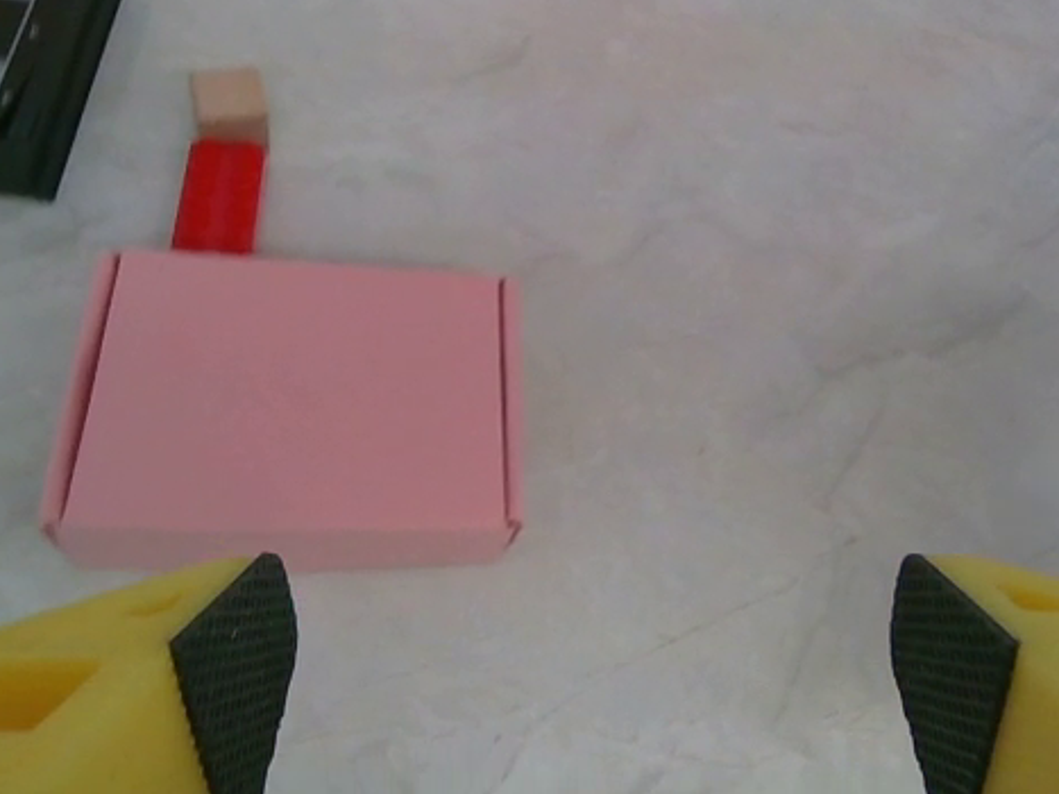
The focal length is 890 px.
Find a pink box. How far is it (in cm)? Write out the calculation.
Position in the image: (311, 411)
Edges: (65, 409), (519, 415)
Size in the image = √((519 - 65)² + (415 - 409)²) = 454 px
Actual size ≈ 15.3 cm
Depth = focal length × actual size / size in the image = 890 × 15.3 / 454 = 30.0 cm
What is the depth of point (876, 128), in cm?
54.7
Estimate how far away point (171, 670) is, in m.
0.068
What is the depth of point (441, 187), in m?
0.436
